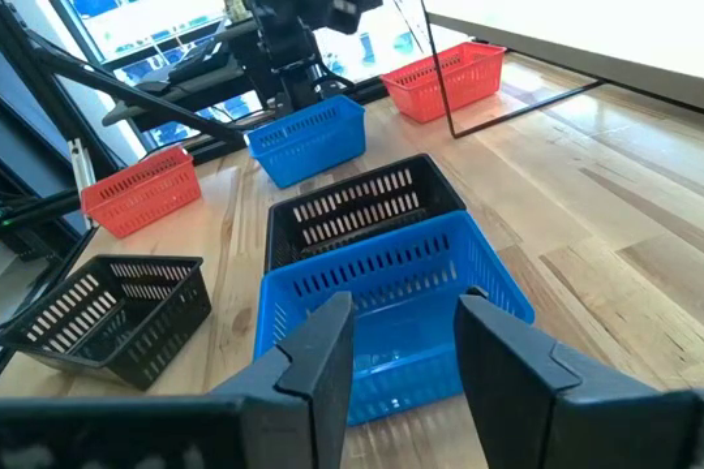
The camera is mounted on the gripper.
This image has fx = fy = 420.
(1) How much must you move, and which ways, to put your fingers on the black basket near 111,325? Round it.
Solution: Left: 10in; down: 6in; forward: 10in.
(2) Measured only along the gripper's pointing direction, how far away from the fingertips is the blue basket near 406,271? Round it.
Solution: 7in.
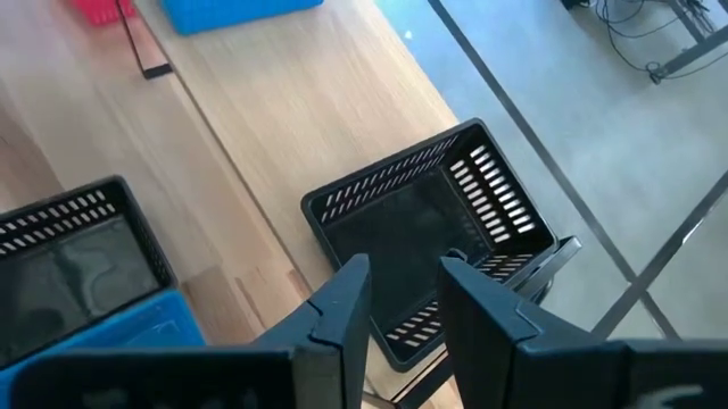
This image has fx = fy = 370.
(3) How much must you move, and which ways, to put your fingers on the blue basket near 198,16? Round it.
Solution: Left: 5in; up: 4in; forward: 8in.
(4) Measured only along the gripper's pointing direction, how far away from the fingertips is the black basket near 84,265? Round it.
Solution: 8in.
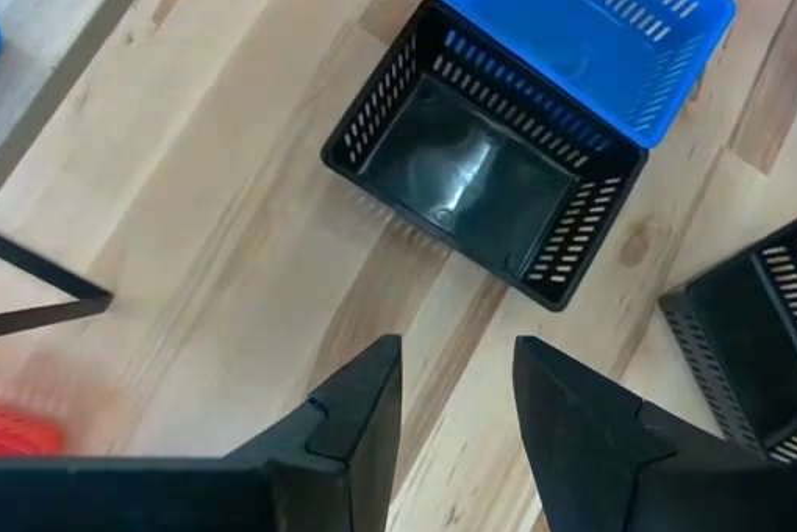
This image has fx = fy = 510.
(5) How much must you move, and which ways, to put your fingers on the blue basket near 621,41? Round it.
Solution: Right: 5in; up: 3in; forward: 12in.
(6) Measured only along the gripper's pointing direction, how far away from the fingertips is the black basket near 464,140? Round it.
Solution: 10in.
